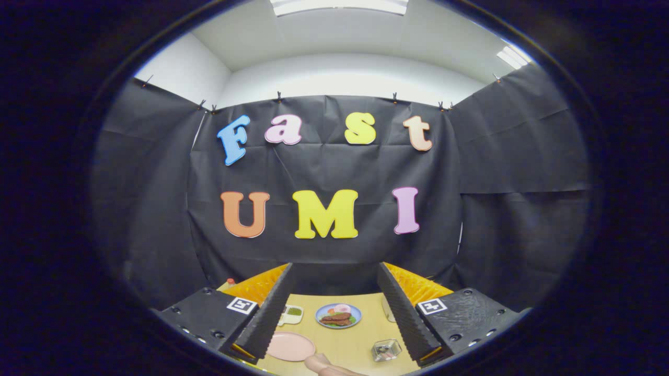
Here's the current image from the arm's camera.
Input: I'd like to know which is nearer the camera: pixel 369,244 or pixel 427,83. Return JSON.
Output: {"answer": "pixel 369,244"}
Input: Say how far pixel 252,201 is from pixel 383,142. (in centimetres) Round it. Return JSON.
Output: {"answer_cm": 86}
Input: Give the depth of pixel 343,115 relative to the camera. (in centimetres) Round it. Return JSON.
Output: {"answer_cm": 94}
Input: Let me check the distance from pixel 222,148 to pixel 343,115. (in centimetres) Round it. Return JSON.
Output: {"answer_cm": 83}
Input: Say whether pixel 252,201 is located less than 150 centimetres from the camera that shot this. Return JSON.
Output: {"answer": true}
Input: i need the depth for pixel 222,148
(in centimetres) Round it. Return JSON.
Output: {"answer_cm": 89}
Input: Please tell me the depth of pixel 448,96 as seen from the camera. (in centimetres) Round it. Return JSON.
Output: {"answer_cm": 99}
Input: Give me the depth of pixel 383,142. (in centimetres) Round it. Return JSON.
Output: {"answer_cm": 94}
